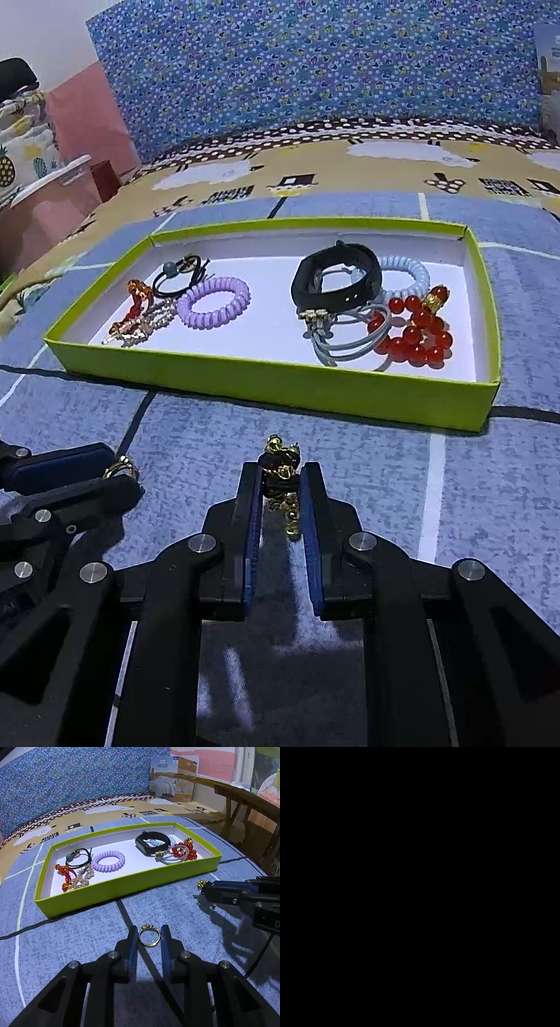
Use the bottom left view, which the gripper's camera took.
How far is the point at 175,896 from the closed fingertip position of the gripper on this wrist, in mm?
58

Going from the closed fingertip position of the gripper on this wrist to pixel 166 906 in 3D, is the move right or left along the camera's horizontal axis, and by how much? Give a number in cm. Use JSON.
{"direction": "right", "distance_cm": 2.3}

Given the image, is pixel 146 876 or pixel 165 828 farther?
pixel 165 828

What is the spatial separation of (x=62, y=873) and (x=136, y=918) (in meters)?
0.144

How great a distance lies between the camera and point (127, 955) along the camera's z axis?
76mm

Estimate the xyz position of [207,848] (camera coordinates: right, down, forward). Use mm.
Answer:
(123, -73, 216)

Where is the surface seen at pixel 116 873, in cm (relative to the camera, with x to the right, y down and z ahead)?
(-3.4, -2.0, 19.1)

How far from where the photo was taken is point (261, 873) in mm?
214

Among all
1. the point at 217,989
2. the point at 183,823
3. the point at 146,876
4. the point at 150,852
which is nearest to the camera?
the point at 217,989

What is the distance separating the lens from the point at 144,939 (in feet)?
0.405

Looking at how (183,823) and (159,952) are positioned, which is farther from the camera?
(183,823)

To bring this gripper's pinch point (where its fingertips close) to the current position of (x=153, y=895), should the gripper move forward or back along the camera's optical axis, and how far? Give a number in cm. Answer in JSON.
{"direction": "forward", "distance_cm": 3.4}

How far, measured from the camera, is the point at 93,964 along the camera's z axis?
7.0cm

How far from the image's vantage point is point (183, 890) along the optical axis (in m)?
0.170

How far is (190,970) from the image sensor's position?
5.8 centimetres

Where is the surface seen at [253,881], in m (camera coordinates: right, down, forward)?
(0.129, -0.009, 0.110)

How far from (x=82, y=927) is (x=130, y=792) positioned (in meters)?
1.508

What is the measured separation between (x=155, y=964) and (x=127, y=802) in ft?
3.835

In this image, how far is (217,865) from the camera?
0.197 meters

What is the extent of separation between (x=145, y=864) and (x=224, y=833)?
2.612 ft

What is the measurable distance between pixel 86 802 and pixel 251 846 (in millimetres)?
1566

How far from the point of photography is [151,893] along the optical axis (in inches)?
6.47

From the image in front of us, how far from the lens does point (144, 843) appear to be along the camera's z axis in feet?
0.726

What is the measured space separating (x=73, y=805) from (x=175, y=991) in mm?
1405

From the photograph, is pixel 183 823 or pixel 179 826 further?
pixel 183 823

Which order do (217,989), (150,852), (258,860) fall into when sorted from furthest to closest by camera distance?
(258,860) > (150,852) > (217,989)

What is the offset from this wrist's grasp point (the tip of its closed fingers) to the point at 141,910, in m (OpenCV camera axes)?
(-0.007, -0.016, 0.020)
